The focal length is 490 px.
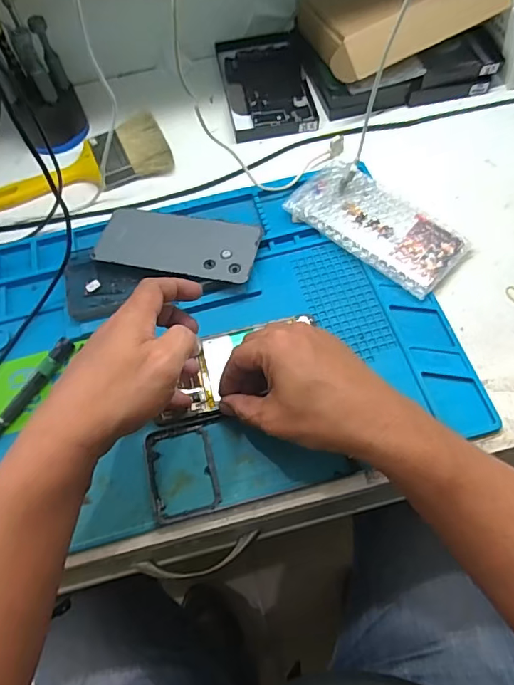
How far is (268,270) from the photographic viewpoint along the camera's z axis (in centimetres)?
49.1

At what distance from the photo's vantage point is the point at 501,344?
0.44m

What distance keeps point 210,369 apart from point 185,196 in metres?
0.22

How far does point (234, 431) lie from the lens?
41.5cm

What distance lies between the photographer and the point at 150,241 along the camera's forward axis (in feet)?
1.60

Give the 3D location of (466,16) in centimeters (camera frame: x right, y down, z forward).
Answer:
(23.4, -36.4, 54.6)

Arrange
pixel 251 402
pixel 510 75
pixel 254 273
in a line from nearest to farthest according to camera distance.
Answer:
pixel 251 402, pixel 254 273, pixel 510 75

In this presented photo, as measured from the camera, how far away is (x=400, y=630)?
0.51m

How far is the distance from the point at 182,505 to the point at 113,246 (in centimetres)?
25.9

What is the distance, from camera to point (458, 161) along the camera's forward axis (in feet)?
1.84

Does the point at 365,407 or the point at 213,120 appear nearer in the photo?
the point at 365,407

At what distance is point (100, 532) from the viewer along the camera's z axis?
0.38 m

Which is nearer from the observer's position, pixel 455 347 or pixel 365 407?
pixel 365 407

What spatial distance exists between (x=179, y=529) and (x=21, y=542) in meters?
0.13

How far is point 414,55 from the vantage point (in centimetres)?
56.2

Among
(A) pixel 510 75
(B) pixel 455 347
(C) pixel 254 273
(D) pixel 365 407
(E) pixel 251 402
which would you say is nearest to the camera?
(D) pixel 365 407

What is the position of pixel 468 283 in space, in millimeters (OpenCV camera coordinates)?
(204, -57, 473)

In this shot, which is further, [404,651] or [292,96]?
[292,96]

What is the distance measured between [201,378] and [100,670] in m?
0.33

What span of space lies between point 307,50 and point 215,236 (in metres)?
0.34

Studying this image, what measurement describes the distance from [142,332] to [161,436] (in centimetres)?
12.5

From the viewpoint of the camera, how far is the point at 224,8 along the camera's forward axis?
63.4 cm

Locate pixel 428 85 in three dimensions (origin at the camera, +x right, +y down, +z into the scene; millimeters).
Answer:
(205, -309, 587)
